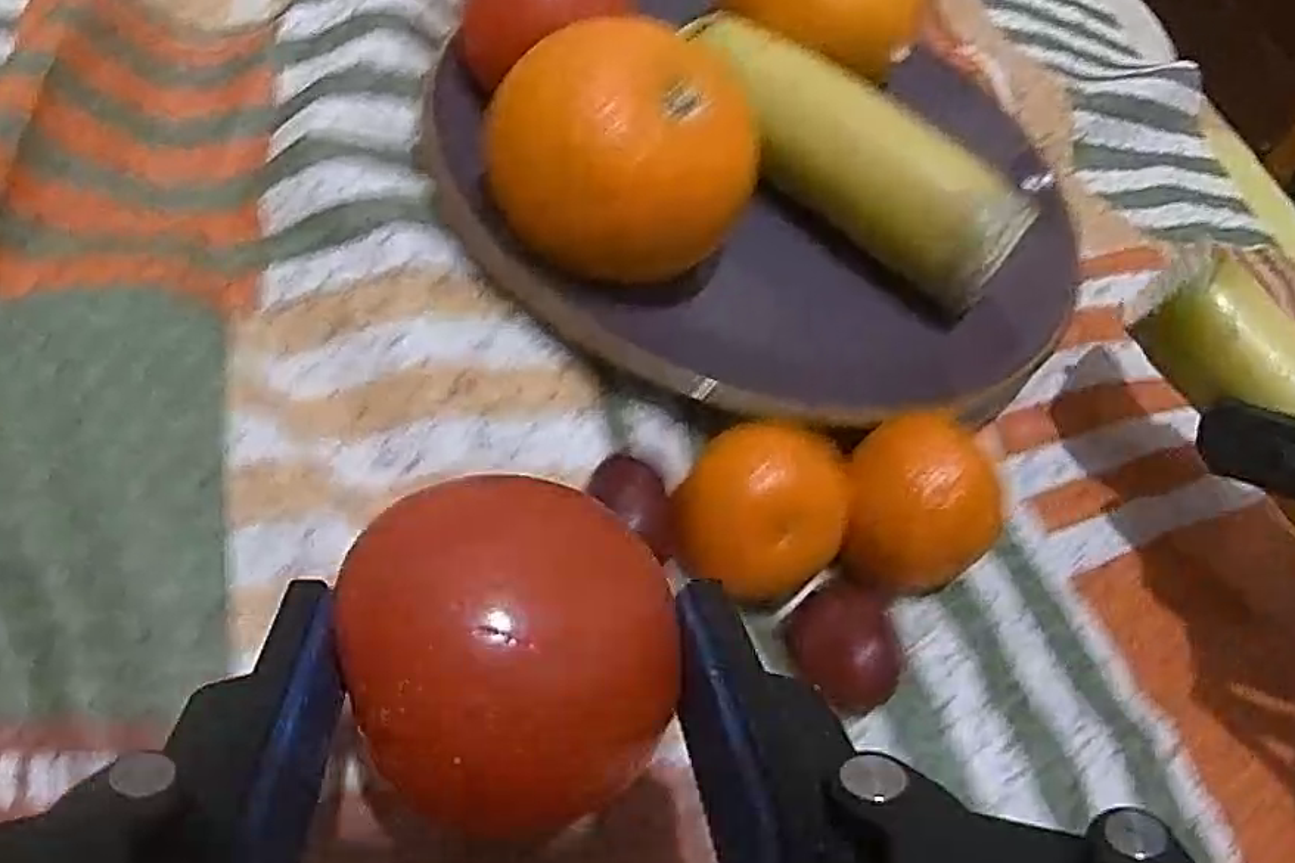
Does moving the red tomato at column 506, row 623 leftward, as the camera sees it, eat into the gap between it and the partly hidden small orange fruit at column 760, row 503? No.
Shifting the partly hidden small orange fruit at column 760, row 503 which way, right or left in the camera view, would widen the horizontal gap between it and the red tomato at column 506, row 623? Right.
